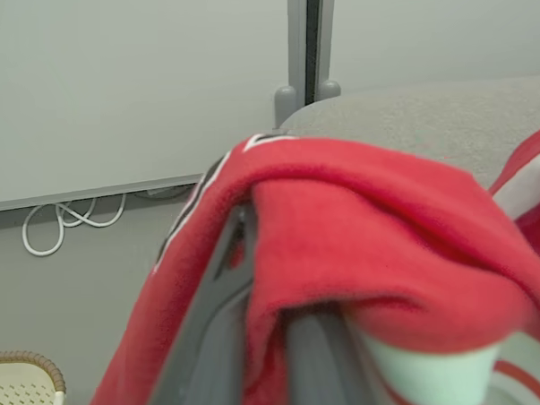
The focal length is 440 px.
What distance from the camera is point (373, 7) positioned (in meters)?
0.70

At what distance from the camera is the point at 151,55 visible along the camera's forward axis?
0.69 m

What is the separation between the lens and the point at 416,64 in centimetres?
78.0

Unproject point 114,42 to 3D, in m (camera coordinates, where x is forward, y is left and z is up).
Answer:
(0.666, 0.241, 0.248)

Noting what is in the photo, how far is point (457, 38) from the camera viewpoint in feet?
2.48

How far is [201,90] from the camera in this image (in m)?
0.74

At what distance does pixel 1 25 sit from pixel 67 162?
249mm

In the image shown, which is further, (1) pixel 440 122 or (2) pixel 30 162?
(2) pixel 30 162

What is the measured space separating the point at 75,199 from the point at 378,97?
0.62 m

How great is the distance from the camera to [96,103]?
722 mm

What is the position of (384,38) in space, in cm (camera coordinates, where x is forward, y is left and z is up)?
(74.0, -19.6, 28.1)

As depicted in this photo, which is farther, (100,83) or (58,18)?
(100,83)

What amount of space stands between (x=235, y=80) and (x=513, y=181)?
58.0 cm

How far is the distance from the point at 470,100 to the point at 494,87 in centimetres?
6.0

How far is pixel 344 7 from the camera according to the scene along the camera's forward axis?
69.5 cm

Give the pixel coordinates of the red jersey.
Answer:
[379,230]

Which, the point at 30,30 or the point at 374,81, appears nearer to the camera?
the point at 30,30

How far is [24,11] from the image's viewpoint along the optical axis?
2.016 feet
